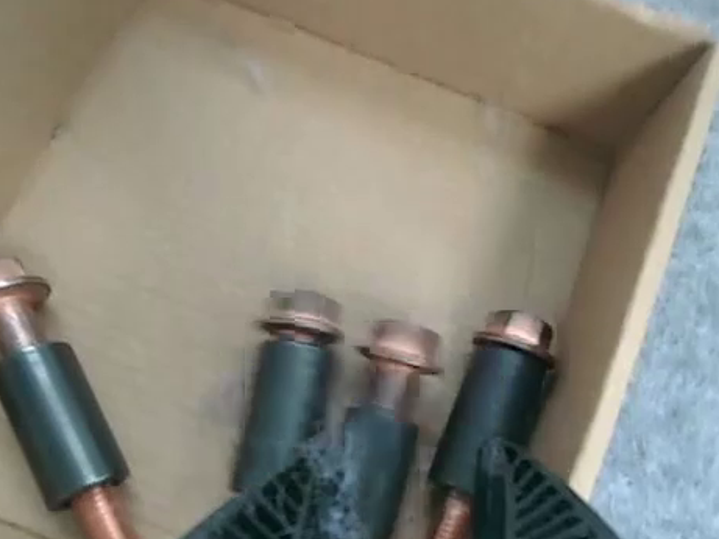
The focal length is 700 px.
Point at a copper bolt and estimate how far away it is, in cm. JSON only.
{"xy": [451, 536], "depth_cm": 15.8}
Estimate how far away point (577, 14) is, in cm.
15.9
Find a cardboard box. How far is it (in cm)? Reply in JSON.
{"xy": [445, 136], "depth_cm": 19.6}
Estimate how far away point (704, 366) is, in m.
0.185
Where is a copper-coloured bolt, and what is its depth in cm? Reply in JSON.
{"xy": [0, 298], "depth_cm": 15.9}
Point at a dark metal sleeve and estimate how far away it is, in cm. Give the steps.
Location: (56, 416)
Edges: (26, 347), (87, 486)
Span in the image = √((87 − 26)² + (486 − 347)²) = 152 px
Real span ≈ 3.4 cm
Distance = focal length × real span ÷ span in the image = 700 × 3.4 ÷ 152 = 15.7 cm
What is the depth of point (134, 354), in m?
0.173
